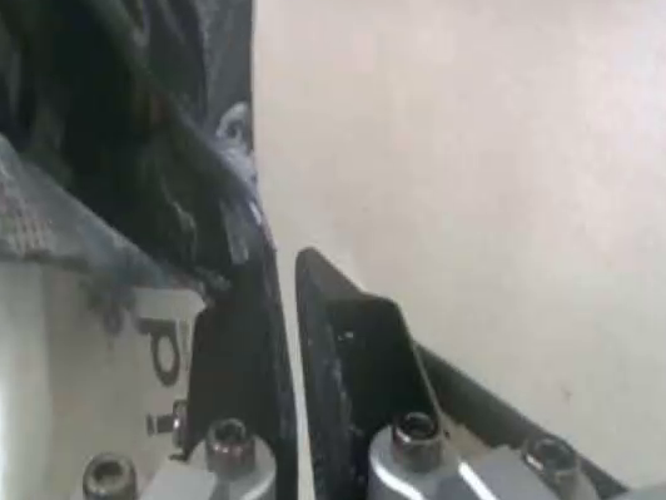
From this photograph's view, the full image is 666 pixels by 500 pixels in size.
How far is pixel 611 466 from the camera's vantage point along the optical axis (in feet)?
1.89

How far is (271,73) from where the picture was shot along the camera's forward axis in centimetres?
55.9

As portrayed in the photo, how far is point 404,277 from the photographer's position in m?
0.60

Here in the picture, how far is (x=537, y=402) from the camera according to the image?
1.929 ft

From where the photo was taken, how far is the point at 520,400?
0.60 m
